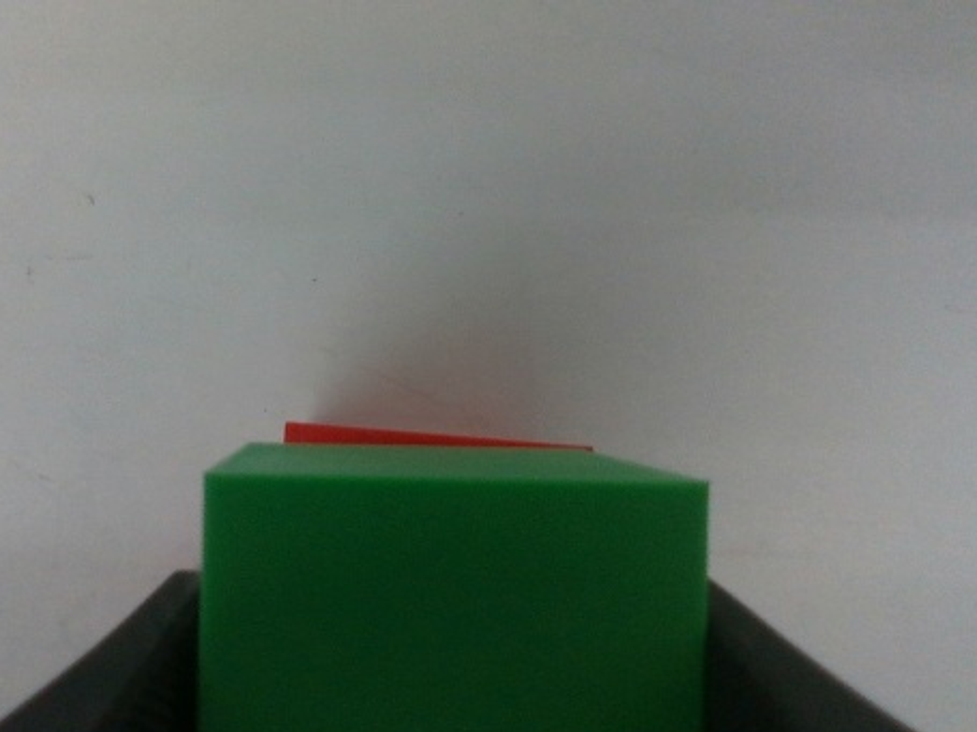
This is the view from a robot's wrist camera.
Operator: Gripper needs to face the green cube @ (454,608). What's the shift across and up/down?
Robot: right 0.2 centimeters, then up 1.1 centimeters
Operator: Depth estimate for the green cube @ (454,608), please.
Robot: around 10.6 centimeters
